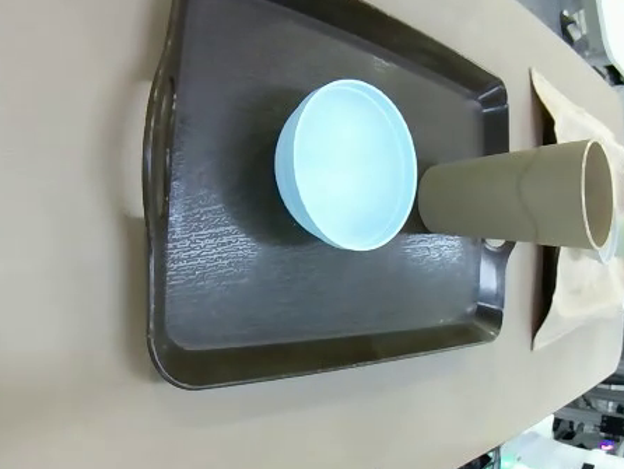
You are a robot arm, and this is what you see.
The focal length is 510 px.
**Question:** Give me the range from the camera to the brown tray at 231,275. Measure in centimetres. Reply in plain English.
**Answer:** The brown tray at 231,275 has a depth from the camera of 30.0 centimeters.

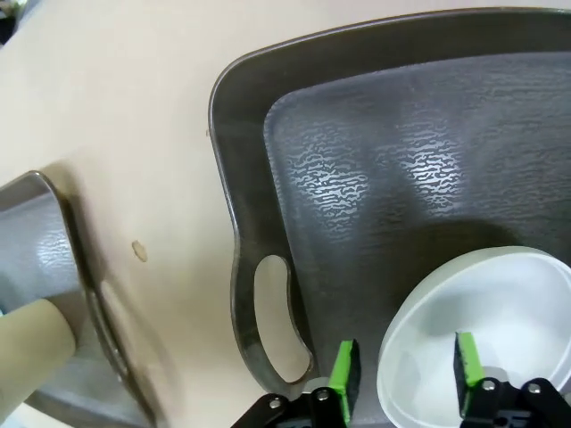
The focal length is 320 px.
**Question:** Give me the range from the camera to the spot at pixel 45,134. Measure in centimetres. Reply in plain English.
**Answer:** The spot at pixel 45,134 has a depth from the camera of 14.1 centimeters.

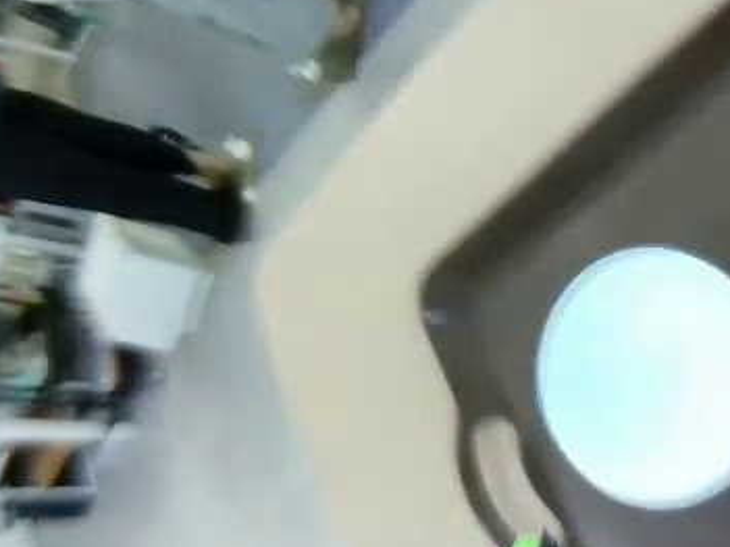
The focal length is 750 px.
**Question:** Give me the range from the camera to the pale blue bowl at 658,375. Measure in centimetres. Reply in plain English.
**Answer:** The pale blue bowl at 658,375 has a depth from the camera of 33.6 centimeters.

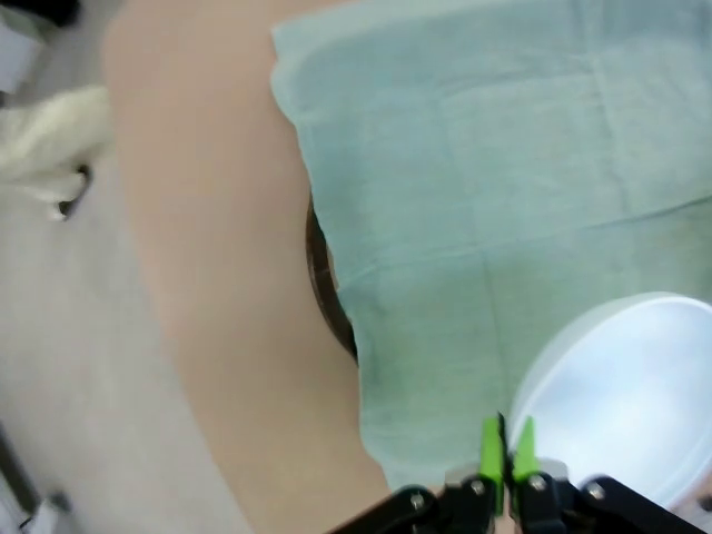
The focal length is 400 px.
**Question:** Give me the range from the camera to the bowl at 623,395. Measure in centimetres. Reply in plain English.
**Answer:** The bowl at 623,395 has a depth from the camera of 13.0 centimeters.

